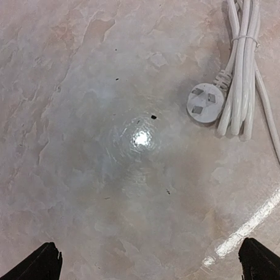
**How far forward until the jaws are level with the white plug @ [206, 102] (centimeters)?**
11.6 centimeters.

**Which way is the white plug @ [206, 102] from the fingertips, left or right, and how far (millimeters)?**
51 millimeters right.

